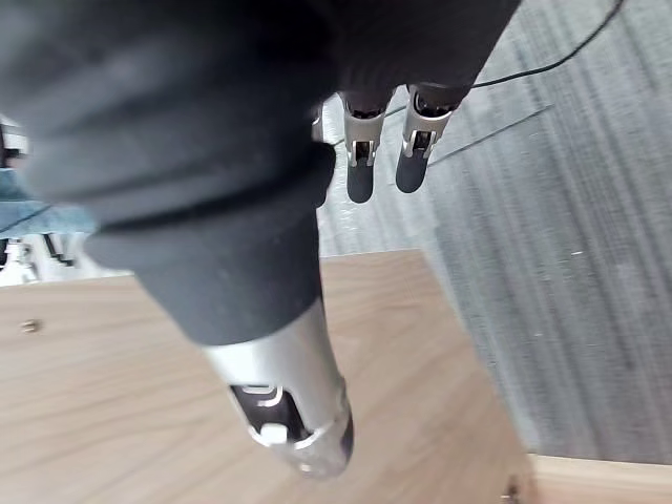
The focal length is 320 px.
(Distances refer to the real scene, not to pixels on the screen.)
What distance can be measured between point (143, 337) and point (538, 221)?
1.938 ft

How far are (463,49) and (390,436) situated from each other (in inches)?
14.27

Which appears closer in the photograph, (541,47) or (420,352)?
(420,352)

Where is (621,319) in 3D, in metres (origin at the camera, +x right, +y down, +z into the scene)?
(0.447, 0.084, 0.475)

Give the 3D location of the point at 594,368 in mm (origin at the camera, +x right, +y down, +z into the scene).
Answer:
(429, 165, 502)

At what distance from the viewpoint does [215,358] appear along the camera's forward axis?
0.07 metres

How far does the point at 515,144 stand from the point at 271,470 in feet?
1.98

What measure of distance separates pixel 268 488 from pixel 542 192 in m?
0.57

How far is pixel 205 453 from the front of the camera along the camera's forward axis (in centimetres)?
22.6

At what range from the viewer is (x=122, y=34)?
35mm

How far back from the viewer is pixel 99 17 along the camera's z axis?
0.03 metres

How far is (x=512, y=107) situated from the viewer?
0.55m

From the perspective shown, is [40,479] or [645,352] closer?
[40,479]

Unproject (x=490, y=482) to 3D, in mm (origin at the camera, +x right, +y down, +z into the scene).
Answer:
(220, 291, 421)

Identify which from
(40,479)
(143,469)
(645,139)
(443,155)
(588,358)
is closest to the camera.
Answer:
(40,479)

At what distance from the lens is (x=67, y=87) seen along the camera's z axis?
3.8 cm

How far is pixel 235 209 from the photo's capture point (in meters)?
0.05

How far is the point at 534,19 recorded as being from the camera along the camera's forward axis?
1.676ft

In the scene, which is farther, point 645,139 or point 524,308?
point 524,308

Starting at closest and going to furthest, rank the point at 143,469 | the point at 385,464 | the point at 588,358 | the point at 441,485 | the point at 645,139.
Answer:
the point at 143,469 < the point at 385,464 < the point at 441,485 < the point at 645,139 < the point at 588,358

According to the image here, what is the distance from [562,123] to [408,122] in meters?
0.51

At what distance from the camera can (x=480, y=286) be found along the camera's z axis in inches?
23.85

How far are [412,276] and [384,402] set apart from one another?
0.774ft
